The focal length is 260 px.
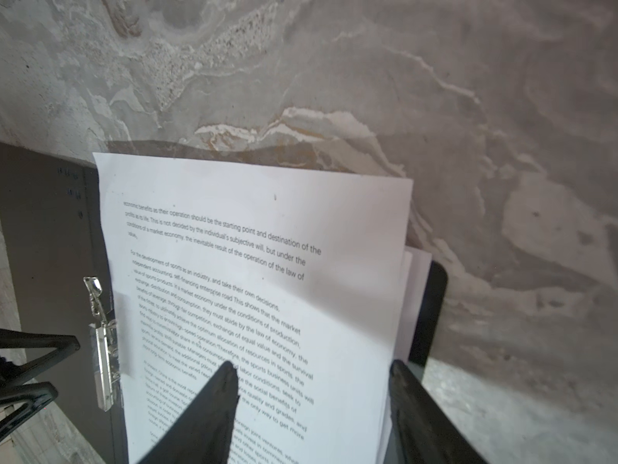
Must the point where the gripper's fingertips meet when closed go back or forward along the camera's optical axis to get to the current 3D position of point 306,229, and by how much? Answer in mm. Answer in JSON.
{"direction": "forward", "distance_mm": 21}

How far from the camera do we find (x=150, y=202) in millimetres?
167

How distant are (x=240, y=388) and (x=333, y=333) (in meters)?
0.077

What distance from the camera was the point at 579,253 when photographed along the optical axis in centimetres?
7.5

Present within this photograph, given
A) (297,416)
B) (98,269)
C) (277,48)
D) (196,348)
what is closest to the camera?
(277,48)

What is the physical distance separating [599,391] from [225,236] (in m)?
0.152

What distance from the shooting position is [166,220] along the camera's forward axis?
16.2 cm

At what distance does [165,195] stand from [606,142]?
19.0cm

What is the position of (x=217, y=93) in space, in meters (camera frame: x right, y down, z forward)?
(-0.046, -0.065, 0.128)

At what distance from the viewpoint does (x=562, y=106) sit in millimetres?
71

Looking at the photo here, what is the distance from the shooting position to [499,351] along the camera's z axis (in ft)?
0.291

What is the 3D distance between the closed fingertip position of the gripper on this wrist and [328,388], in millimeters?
36

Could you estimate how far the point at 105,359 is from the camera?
20.7 cm

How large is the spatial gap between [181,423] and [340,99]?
0.109 m

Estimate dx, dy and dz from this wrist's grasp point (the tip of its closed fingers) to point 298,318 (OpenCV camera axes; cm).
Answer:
(-0.5, -1.1, 2.9)

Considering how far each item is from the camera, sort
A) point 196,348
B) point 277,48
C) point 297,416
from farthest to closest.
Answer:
point 196,348 → point 297,416 → point 277,48

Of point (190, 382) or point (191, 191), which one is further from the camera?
point (190, 382)

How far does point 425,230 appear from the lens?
0.305 feet

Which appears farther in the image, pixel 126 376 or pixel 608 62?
pixel 126 376

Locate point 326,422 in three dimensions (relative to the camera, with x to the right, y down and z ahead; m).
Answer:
(0.009, 0.087, 0.127)

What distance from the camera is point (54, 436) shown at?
1.282 feet

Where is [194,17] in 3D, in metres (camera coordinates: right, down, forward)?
(-0.056, -0.099, 0.127)

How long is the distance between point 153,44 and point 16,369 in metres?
0.295

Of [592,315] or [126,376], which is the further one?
[126,376]

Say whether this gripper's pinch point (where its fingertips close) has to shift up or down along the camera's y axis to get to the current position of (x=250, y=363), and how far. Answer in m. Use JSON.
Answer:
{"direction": "down", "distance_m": 0.020}

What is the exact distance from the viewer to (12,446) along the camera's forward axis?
561mm

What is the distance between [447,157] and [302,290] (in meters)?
0.078
